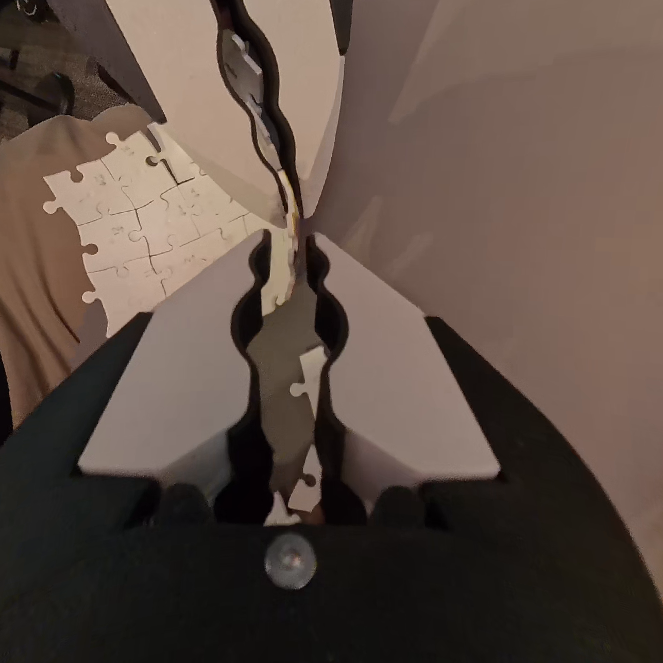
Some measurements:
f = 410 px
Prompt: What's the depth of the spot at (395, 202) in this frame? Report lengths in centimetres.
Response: 16.6 centimetres

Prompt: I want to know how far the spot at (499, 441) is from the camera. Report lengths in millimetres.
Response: 75 millimetres

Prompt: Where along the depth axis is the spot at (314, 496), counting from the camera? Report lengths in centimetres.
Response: 18.4 centimetres

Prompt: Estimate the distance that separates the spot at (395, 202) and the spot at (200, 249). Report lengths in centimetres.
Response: 9.5 centimetres

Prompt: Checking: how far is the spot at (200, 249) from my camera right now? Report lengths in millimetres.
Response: 194 millimetres

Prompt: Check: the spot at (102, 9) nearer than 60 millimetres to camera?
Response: no

